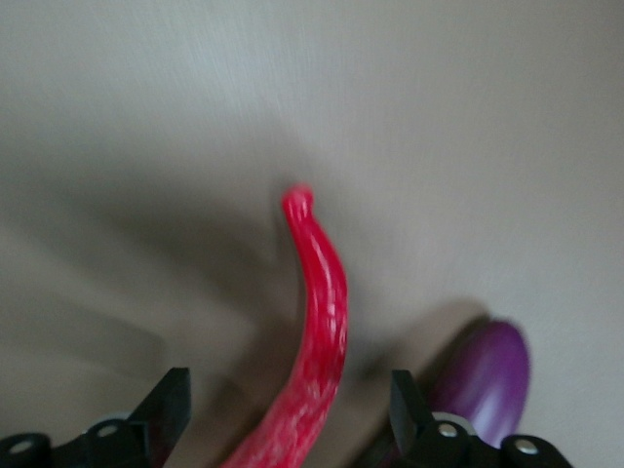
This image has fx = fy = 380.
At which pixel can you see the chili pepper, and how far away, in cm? (317, 331), 15 cm
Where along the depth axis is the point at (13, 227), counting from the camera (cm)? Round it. 13
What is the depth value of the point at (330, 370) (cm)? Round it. 15
